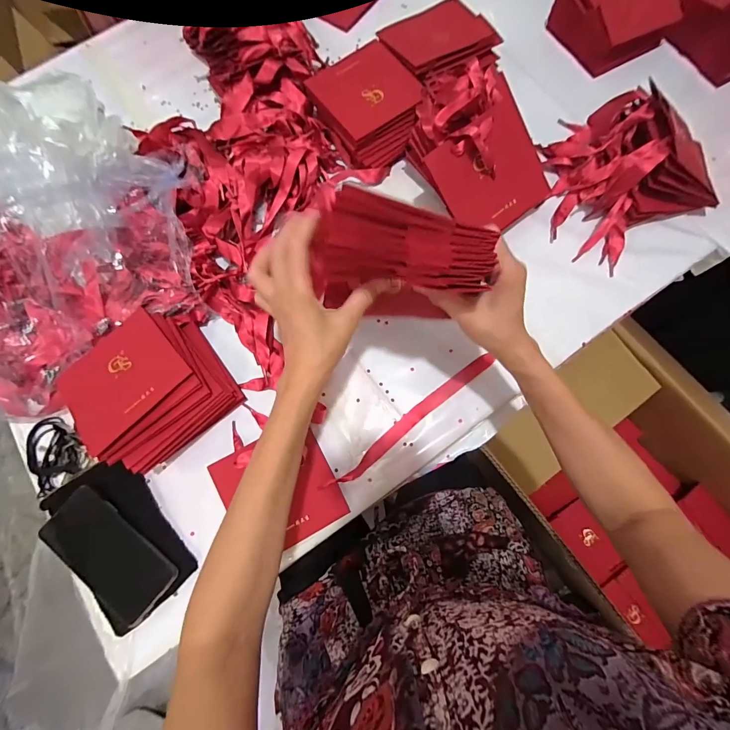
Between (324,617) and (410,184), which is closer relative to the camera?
(324,617)

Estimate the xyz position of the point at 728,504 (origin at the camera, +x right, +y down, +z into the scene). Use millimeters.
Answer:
(728, 280, 705)

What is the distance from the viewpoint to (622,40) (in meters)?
0.550

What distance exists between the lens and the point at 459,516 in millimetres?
538

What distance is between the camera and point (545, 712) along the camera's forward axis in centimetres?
19.0

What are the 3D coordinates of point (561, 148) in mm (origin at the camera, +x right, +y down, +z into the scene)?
(305, -337, 547)

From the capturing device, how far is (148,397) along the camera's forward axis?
408 millimetres

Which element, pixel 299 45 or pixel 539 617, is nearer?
pixel 539 617

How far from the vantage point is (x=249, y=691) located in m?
0.260

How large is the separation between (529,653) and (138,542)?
443mm

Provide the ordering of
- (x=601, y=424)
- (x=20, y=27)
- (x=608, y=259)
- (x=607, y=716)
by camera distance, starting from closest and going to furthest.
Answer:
(x=607, y=716)
(x=601, y=424)
(x=608, y=259)
(x=20, y=27)

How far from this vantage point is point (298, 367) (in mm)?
317

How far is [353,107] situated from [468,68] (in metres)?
0.165

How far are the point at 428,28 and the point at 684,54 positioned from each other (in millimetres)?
456

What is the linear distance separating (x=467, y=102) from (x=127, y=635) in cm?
78.6

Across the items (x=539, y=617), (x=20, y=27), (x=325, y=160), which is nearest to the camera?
(x=539, y=617)

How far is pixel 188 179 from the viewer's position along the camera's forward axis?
50.0 centimetres

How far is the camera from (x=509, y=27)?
0.707m

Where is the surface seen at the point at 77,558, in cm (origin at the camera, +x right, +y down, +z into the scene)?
(-35.1, 23.6, 43.0)

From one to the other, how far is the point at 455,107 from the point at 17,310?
0.610 metres

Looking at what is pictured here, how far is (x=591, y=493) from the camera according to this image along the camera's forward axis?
0.354 meters

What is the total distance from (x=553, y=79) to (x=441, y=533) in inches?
34.21

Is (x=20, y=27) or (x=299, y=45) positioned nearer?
(x=299, y=45)
